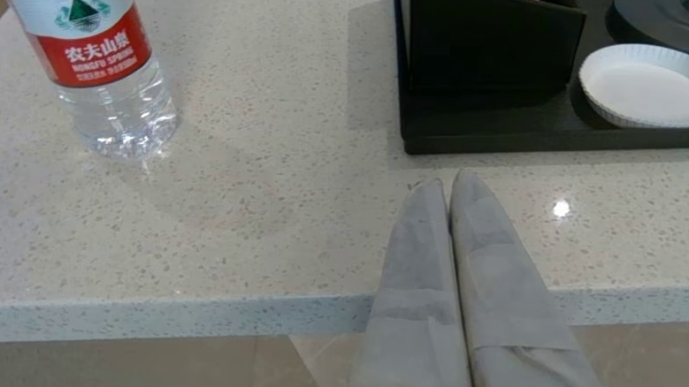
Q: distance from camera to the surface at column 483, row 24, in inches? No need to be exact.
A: 15 in.
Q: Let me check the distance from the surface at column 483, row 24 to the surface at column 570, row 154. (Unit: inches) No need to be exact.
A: 4 in.
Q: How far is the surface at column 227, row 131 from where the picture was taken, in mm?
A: 405 mm.
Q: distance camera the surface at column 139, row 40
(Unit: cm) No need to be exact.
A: 35 cm.
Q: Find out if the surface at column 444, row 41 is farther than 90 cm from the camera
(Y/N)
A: N.
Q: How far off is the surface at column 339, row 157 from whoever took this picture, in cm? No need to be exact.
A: 38 cm.
